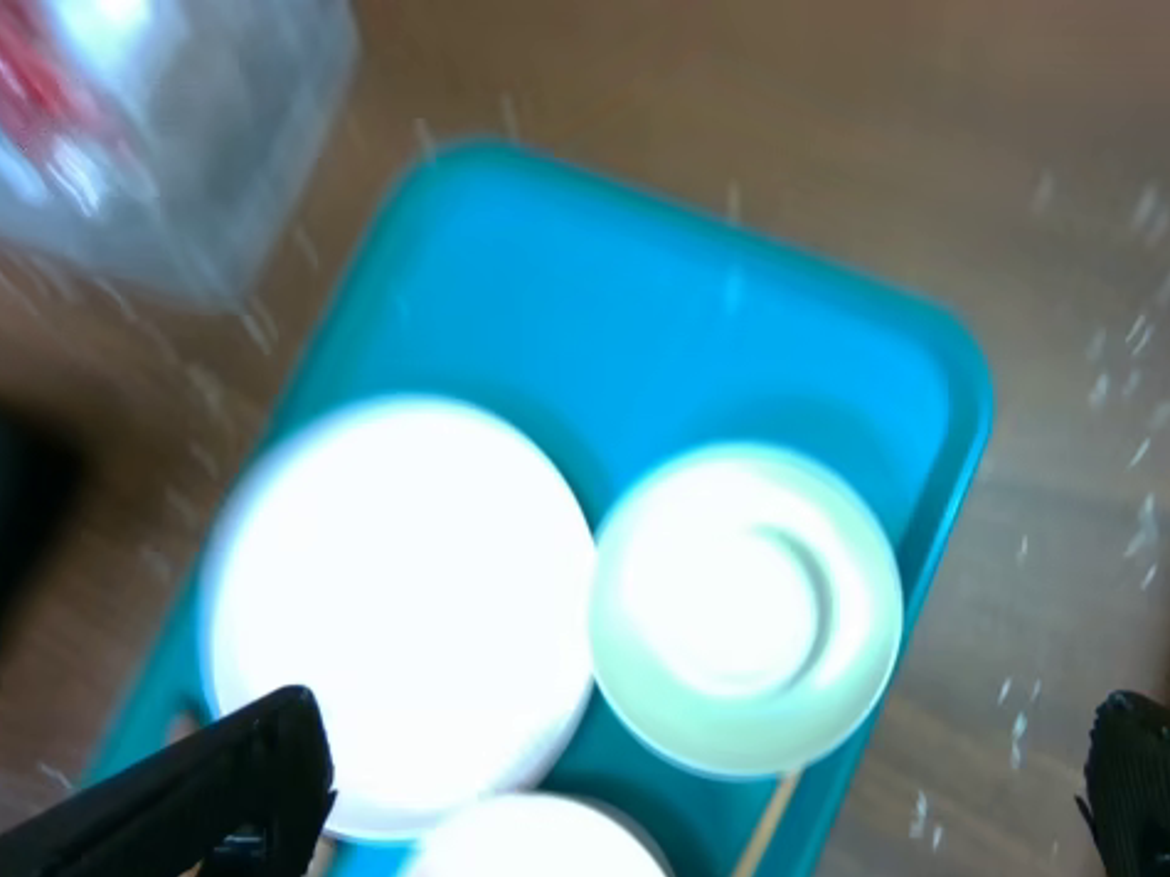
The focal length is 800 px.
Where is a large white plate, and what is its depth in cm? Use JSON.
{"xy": [397, 565], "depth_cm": 36.4}
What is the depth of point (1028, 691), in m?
0.320
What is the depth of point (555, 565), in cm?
35.2
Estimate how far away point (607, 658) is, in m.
0.300
